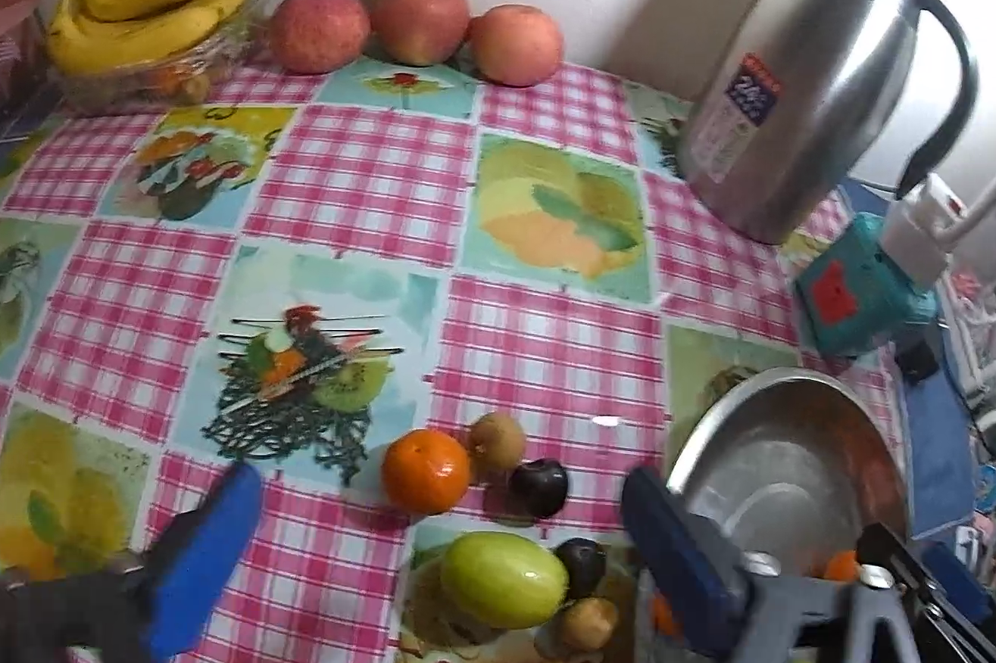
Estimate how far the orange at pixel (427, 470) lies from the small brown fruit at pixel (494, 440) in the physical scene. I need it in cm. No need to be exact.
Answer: It's about 3 centimetres.
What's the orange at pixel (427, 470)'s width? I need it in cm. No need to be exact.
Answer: Somewhere near 4 centimetres.
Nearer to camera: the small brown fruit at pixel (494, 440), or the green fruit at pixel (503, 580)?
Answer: The green fruit is nearer.
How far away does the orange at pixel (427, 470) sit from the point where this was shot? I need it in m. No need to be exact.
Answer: About 0.18 metres.
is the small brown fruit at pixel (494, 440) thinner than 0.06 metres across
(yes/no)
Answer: Yes
